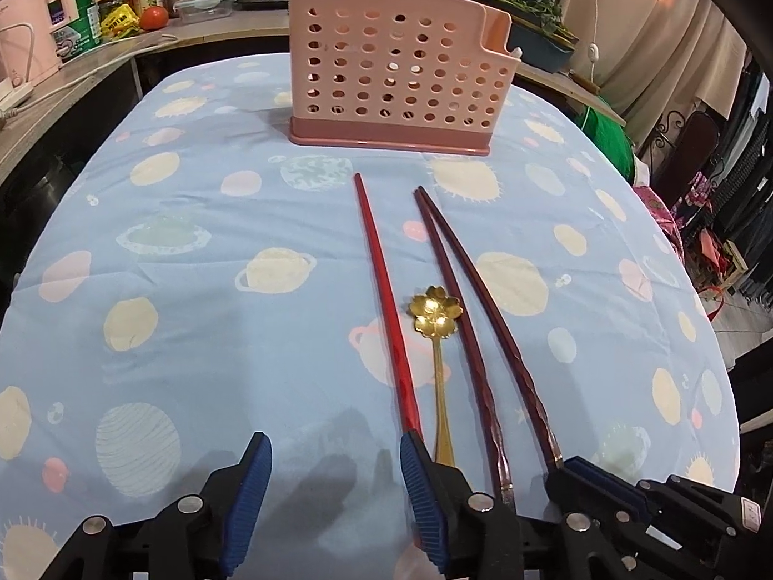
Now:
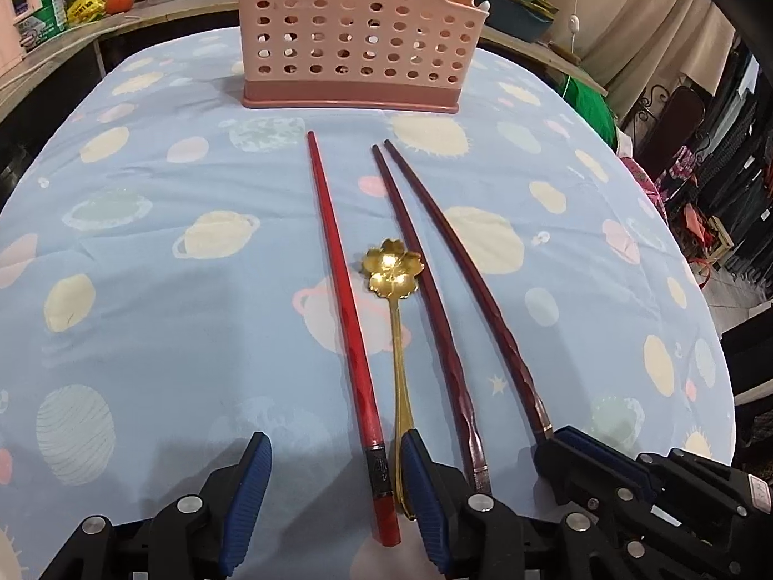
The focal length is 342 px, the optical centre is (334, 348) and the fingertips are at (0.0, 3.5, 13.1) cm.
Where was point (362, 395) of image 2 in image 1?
[410, 422]
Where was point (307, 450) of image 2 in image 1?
[360, 468]
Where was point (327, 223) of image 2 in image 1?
[378, 266]
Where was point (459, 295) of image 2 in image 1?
[487, 336]
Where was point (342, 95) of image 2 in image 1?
[385, 137]
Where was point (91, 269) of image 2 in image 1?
[151, 293]
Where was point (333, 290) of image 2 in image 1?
[384, 329]
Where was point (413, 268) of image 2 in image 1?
[453, 311]
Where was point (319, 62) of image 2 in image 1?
[364, 104]
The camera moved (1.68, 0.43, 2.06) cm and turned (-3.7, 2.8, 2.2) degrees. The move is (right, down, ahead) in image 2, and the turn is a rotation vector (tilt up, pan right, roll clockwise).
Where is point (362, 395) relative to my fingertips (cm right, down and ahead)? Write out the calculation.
Match in image 1: (410, 422)
Lens distortion: too large to triangulate
Depth by eye ≈ 13.4 cm
Right of the camera = (x - centre x) × depth / focal length = (362 - 334) × 13.4 / 342 = 1.1 cm
Down from the camera = (y - centre y) × depth / focal length = (395 - 348) × 13.4 / 342 = 1.8 cm
From the fingertips = (right, down, depth) - fingertips = (1.1, 1.8, 13.4) - (0.0, 3.5, 13.1) = (1.1, -1.7, 0.3) cm
Between the fingers? maybe
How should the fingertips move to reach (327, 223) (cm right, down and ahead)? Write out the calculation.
Match in image 1: (378, 266)
Lens distortion: small
Corrected for the turn = (378, 266) rotated by (3.7, -2.8, -2.2) degrees = (358, 241)
Disparity in x = 358 - 327 = 31 px
Pixels from centre = 358 - 334 = 24 px
Depth = (focal length × move right - pixels from centre × move ahead) / disparity = (342 × 1.68 - 24 × 2.06) / 31 = (574.56 - 49.44) / 31 = 525.12 / 31 = 16.9 cm
Right of the camera ≈ -0.3 cm
Down from the camera ≈ -6.5 cm
From the fingertips = (right, down, depth) - fingertips = (-0.3, -6.5, 16.9) - (0.0, 3.5, 13.1) = (-0.3, -10.0, 3.8) cm
Between the fingers? no
